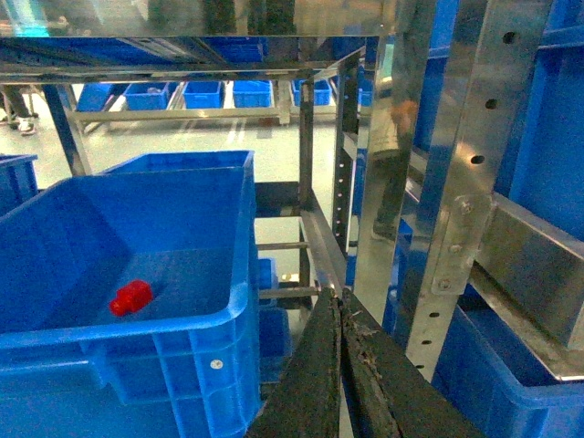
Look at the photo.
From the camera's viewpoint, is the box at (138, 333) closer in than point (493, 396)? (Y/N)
Y
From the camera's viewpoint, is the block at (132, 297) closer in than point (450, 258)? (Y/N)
N
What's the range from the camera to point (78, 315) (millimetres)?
558 millimetres
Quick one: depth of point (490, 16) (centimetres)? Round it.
27 centimetres
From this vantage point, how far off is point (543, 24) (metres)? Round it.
0.27 metres
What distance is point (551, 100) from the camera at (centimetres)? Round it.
31 centimetres
